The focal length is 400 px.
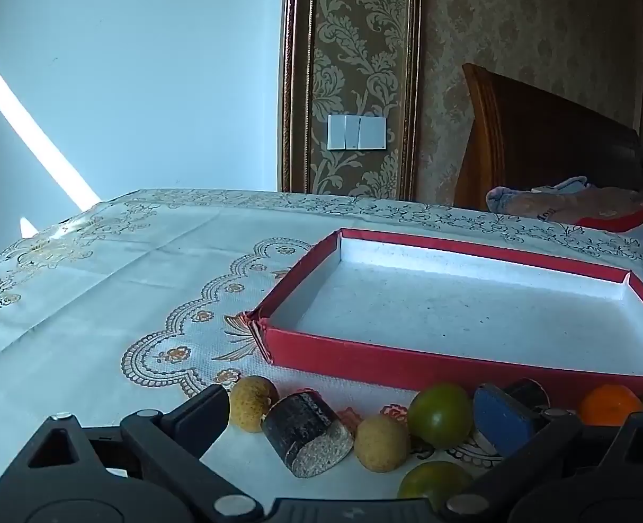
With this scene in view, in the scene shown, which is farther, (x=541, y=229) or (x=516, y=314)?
(x=541, y=229)

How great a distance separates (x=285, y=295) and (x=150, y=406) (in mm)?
126

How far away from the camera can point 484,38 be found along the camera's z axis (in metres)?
1.150

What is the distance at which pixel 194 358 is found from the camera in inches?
9.99

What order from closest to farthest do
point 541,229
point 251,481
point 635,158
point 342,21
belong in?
point 251,481
point 541,229
point 342,21
point 635,158

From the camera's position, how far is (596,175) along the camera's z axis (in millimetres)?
1558

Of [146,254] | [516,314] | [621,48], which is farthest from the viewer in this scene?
[621,48]

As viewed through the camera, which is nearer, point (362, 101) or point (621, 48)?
point (362, 101)

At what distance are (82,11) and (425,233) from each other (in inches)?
34.91

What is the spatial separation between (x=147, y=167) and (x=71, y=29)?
40.6cm

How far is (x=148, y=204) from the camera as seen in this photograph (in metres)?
0.633

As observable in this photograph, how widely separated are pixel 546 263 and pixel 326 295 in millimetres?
221

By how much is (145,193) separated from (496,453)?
2.478 feet

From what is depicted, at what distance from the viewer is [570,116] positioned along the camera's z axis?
140.9cm

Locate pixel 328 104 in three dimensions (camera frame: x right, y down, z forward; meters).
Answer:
(0.013, -0.389, 0.933)

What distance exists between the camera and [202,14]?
0.764m

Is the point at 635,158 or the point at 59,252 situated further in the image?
the point at 635,158

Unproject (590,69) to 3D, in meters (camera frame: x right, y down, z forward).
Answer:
(1.351, -1.031, 1.521)

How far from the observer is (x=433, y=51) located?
1.073m

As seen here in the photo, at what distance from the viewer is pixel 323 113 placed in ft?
3.068

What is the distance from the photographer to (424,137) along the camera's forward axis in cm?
116.4

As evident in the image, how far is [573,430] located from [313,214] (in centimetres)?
51.2

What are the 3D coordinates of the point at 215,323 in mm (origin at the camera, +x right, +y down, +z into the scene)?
(-82, 47, 295)
